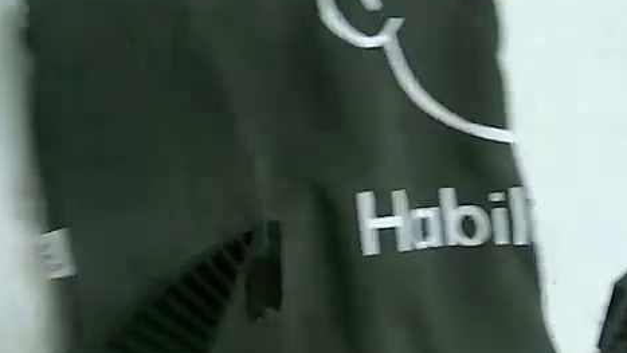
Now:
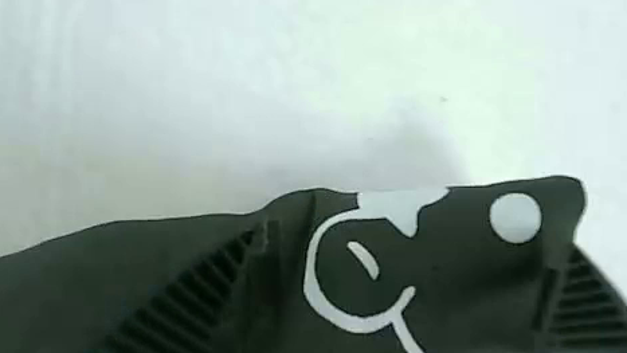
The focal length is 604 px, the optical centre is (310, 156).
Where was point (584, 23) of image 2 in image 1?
out of view
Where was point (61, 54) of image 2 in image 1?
out of view
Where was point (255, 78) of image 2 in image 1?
out of view
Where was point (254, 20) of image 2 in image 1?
out of view
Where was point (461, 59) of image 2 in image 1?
out of view
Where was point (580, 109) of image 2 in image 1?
out of view
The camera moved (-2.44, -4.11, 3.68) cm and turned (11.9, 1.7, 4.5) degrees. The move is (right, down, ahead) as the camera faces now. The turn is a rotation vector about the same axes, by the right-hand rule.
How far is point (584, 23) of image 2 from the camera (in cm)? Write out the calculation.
Same point in image 1: out of view, so can't triangulate
Depth by eye ≈ 18.5 cm
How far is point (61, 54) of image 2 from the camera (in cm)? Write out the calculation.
Same point in image 1: out of view, so can't triangulate
Depth by eye ≈ 15.8 cm
